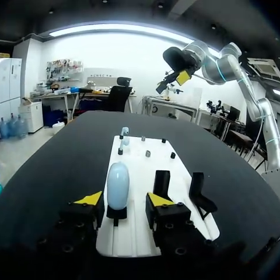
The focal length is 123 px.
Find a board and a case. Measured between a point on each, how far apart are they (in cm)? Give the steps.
Board: at (136, 158), depth ≈ 25.5 cm
Case: at (117, 184), depth ≈ 11.4 cm
Offset in the image plane ≈ 3.1 cm
Depth offset = 25.5 - 11.4 = 14.1 cm
Distance = √(offset in the image plane² + depth offset²) = √(3.1² + 14.1²) = 14.4 cm
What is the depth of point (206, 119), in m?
2.97
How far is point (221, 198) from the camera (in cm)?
16.7
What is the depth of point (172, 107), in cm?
290.6
